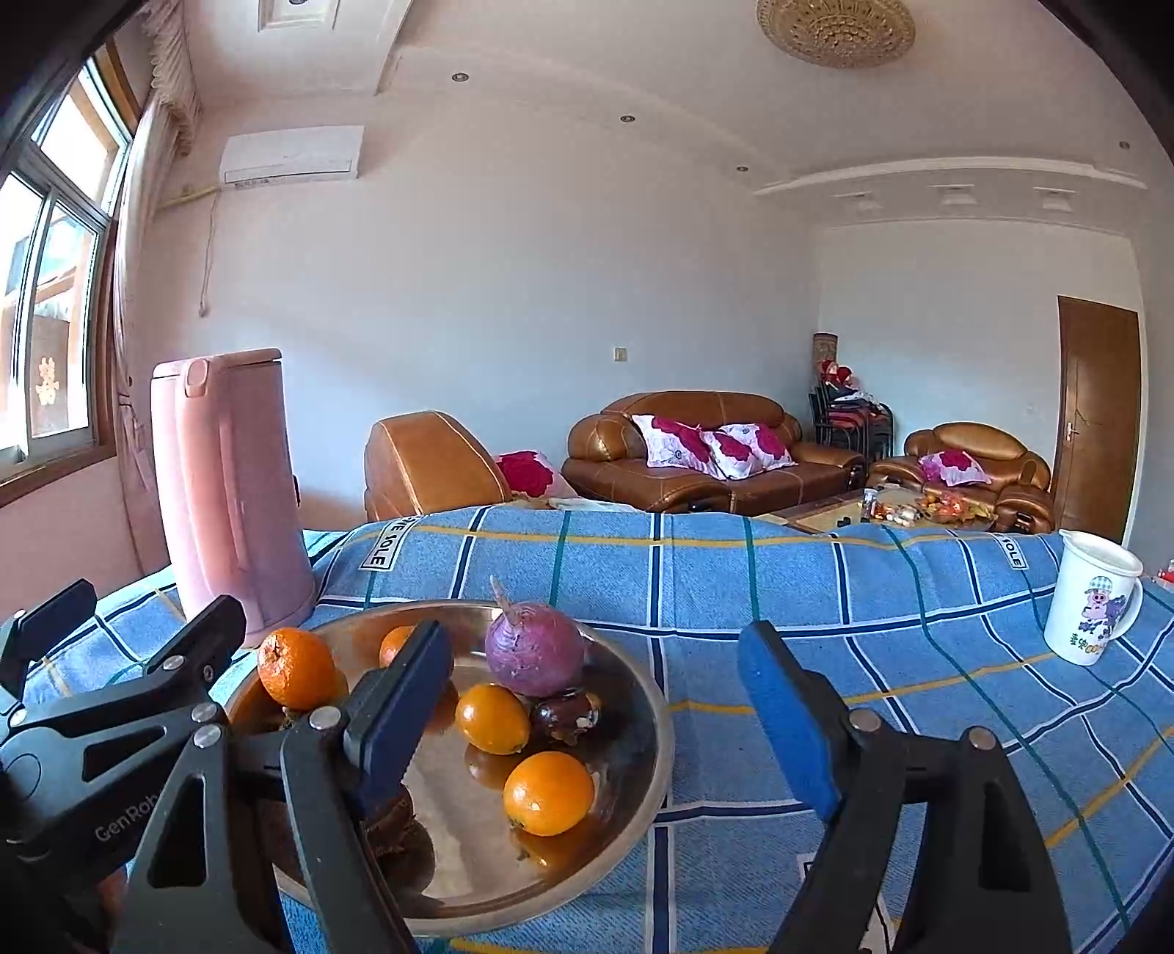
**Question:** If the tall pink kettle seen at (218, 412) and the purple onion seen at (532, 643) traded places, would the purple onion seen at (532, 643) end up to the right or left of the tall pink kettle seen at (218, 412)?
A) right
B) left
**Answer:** B) left

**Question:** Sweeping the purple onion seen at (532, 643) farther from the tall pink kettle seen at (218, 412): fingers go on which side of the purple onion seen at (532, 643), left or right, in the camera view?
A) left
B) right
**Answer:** A) left

